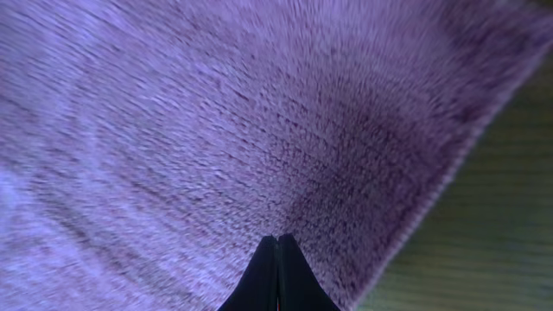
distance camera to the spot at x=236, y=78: 10.9cm
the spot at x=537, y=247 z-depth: 9.3cm
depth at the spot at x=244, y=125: 11.0cm
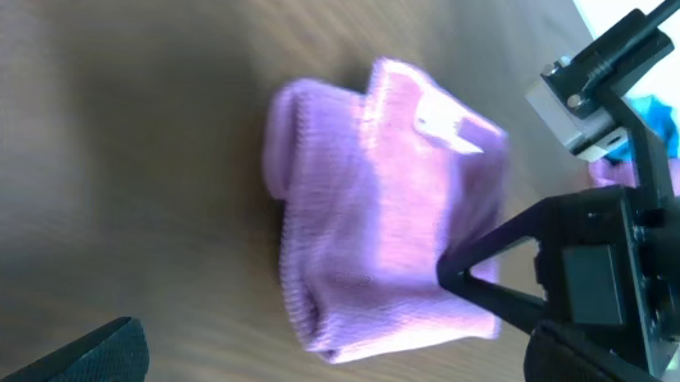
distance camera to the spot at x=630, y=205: 16.3cm
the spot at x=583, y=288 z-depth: 16.0cm
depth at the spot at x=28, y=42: 12.7cm
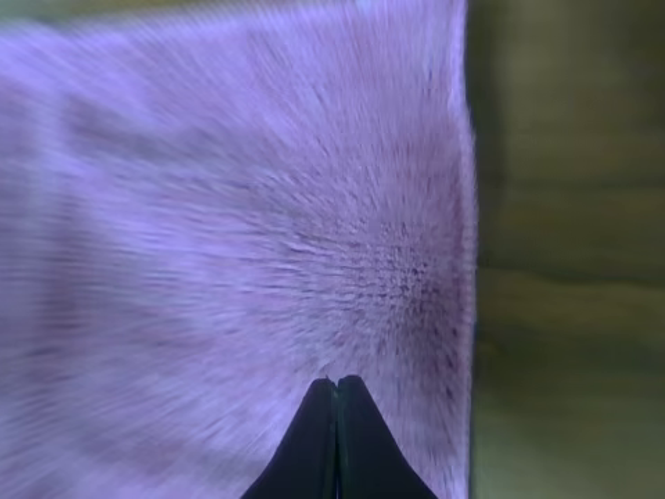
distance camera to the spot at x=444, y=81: 14.2cm
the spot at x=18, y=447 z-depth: 16.5cm
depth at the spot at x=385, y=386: 13.7cm
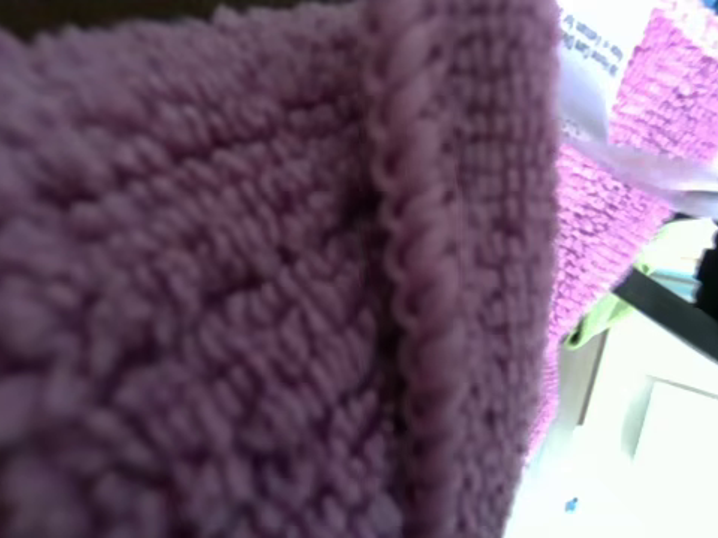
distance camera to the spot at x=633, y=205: 14.0cm
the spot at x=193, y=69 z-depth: 5.1cm
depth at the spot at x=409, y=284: 5.7cm
